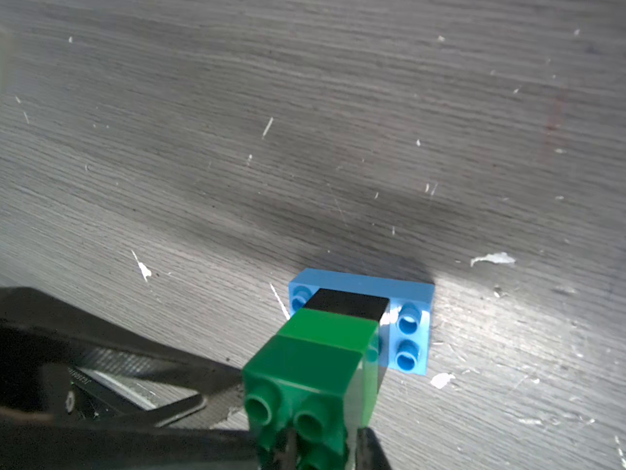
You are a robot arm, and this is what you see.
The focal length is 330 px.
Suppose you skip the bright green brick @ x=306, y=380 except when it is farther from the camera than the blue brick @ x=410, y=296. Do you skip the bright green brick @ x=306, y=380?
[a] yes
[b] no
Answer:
a
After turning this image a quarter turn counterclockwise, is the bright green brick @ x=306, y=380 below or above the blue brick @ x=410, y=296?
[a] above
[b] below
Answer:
b
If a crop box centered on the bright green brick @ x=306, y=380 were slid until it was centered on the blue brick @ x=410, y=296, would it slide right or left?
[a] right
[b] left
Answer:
a
